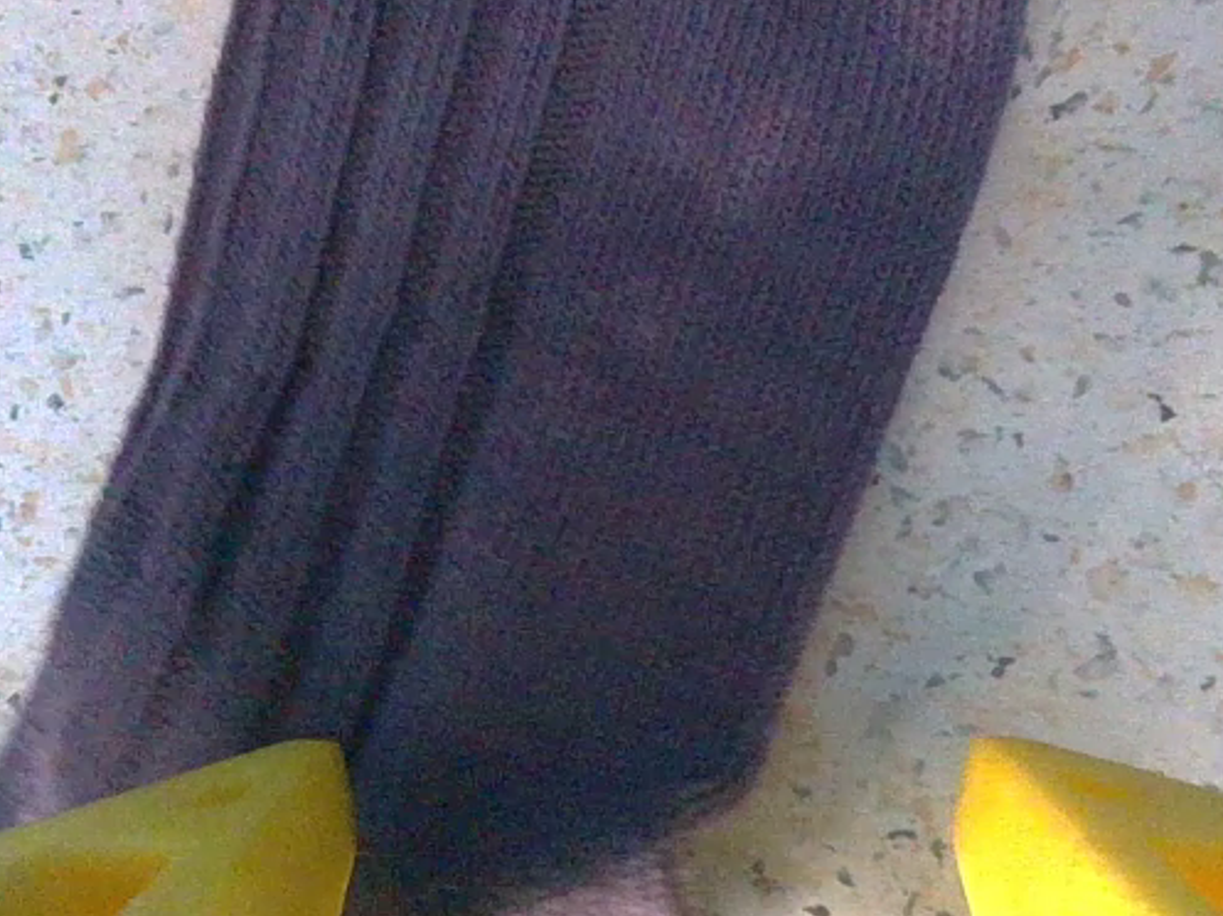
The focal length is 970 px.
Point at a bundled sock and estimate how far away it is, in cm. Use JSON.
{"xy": [599, 134], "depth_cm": 10.8}
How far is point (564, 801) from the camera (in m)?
0.11
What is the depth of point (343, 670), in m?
0.11
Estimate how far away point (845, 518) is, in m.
0.11
